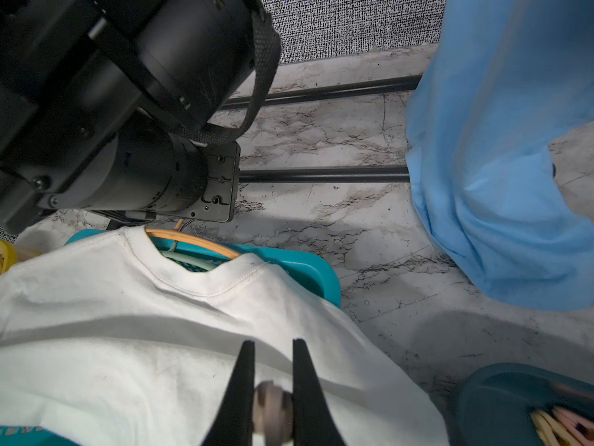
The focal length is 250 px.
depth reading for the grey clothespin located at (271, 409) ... 0.07m
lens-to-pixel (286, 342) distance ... 0.20m
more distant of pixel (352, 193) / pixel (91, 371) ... Pixel (352, 193)
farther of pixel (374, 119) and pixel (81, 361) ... Pixel (374, 119)
